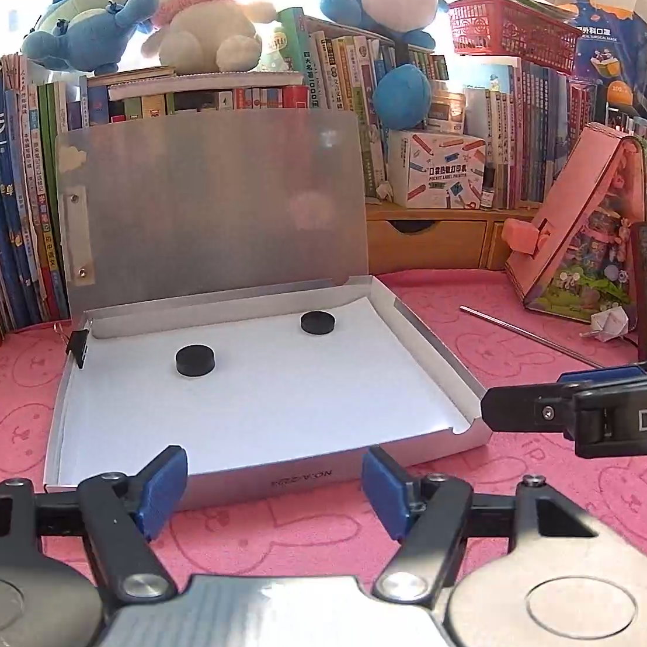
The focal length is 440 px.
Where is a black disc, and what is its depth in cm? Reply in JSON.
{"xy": [196, 359], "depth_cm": 36.2}
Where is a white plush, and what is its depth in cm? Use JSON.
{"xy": [404, 9], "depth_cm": 40.8}
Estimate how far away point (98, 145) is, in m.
0.369
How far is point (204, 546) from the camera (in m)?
0.226
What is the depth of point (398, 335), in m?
0.401
